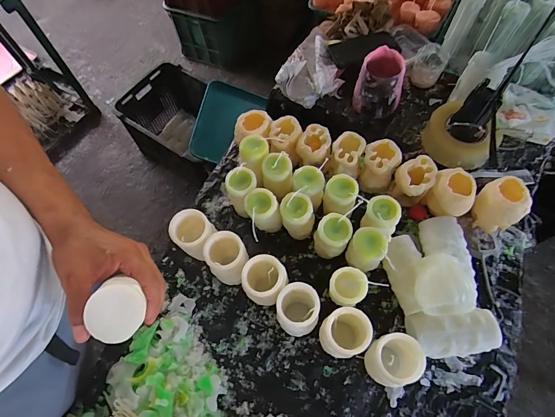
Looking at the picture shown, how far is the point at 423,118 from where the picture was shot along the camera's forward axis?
0.72m

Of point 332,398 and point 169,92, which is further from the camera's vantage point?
point 169,92

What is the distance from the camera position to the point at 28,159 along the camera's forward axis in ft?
1.22

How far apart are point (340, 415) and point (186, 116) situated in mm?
1583

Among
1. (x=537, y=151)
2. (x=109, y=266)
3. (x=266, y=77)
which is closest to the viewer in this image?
(x=109, y=266)

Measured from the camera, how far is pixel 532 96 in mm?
675

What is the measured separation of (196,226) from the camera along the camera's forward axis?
546 mm

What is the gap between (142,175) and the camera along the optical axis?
162.4 centimetres

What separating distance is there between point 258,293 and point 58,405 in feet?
1.11

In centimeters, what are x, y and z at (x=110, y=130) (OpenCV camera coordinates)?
(-89.9, -41.9, 177.7)

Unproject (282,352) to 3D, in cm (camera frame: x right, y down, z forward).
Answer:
(0.7, 23.2, 53.1)

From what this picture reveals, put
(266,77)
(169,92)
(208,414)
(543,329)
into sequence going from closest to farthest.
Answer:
(208,414)
(543,329)
(169,92)
(266,77)

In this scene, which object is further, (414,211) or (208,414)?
(414,211)

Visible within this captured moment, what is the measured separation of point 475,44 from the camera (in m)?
0.77

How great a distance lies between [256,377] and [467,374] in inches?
12.64

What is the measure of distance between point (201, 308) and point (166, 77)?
53.92 inches

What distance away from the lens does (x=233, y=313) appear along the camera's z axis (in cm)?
56.0

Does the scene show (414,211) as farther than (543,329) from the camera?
No

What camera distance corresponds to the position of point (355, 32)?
803mm

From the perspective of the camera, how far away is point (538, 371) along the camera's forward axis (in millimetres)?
1240

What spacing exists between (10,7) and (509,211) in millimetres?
1858

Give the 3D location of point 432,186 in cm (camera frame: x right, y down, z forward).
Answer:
(26.6, -3.7, 56.6)

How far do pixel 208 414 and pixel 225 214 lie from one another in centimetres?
33.1
